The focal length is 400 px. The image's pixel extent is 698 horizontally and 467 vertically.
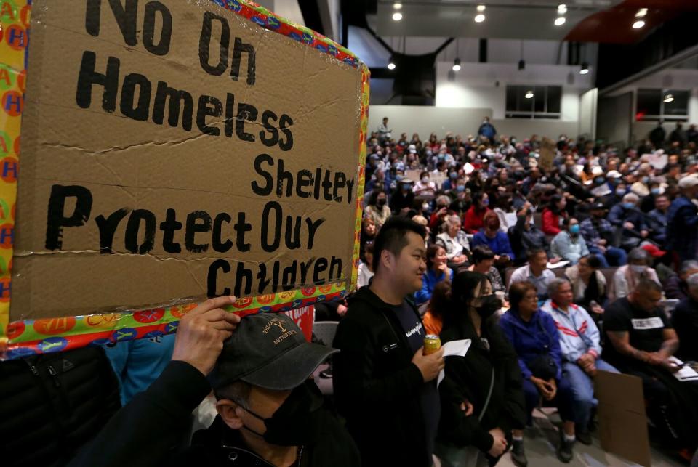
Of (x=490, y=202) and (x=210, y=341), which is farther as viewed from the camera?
(x=490, y=202)

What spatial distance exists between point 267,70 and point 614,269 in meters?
6.10

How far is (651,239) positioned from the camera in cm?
715

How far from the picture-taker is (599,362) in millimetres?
3770

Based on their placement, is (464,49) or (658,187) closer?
(658,187)

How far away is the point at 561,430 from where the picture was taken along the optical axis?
11.3 feet

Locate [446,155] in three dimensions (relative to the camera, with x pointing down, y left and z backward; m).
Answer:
(-3.01, -3.75, -15.27)

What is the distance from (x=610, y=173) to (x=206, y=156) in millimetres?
13958

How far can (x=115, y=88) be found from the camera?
80 cm

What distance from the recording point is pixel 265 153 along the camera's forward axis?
104 cm

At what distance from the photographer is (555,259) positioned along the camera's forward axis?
20.1 feet

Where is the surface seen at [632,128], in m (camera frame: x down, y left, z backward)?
(-5.20, -14.10, -19.77)

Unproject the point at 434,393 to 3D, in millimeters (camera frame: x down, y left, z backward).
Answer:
(728, -389, -1812)

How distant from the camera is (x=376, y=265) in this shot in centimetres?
193

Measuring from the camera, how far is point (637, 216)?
7.49m

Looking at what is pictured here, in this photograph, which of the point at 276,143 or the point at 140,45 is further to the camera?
the point at 276,143

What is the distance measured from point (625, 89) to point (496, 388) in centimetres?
2305

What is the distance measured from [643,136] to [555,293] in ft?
67.6

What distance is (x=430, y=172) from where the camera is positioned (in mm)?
13727

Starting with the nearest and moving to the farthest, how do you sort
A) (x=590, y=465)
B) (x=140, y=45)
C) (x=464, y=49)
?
(x=140, y=45) < (x=590, y=465) < (x=464, y=49)

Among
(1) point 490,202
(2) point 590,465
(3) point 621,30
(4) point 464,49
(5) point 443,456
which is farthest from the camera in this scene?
(4) point 464,49

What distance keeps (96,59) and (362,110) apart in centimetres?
77

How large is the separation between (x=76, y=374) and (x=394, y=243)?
138 centimetres
